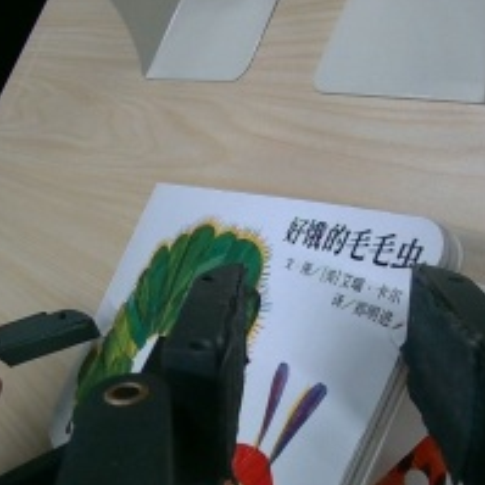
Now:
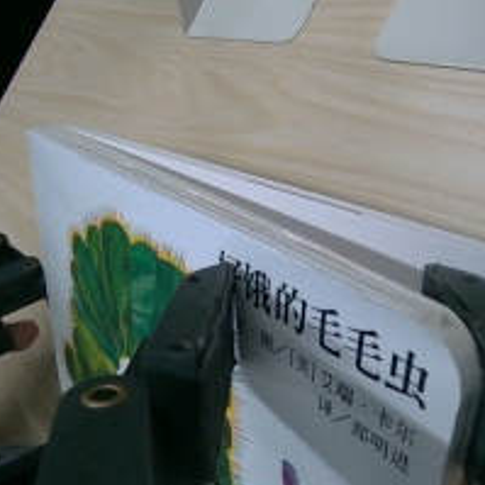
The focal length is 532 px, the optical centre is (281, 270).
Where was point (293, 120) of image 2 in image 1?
[245, 152]
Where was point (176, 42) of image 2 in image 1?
[136, 84]
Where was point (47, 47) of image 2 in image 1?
[17, 94]
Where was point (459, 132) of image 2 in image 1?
[389, 155]
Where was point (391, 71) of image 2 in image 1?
[328, 103]
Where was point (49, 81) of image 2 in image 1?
[21, 127]
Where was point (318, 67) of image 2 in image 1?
[264, 101]
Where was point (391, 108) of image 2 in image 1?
[330, 136]
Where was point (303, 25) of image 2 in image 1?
[249, 64]
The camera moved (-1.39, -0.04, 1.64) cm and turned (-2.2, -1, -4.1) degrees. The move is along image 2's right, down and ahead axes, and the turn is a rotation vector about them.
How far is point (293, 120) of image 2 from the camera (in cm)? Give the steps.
Same point in image 1: (245, 152)
Lens distortion: small
With the camera's turn undone = (245, 152) rotated by (2.2, 1, 4.1) degrees = (263, 129)
Disparity in x = 263 - 293 = -30 px
Pixels from centre = 263 - 281 = -18 px
Depth = (focal length * move right - pixels from centre * move ahead) / disparity = (532 * (-1.39) - (-18) * 1.64) / (-30) = (-739.48 - (-29.52)) / (-30) = -709.96 / (-30) = 23.7 cm
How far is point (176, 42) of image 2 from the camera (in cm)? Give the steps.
Same point in image 1: (136, 84)
Lens distortion: small
With the camera's turn undone = (136, 84) rotated by (2.2, 1, 4.1) degrees = (158, 52)
Disparity in x = 158 - 176 = -18 px
Pixels from centre = 158 - 281 = -123 px
Depth = (focal length * move right - pixels from centre * move ahead) / disparity = (532 * (-1.39) - (-123) * 1.64) / (-18) = (-739.48 - (-201.72)) / (-18) = -537.76 / (-18) = 29.9 cm
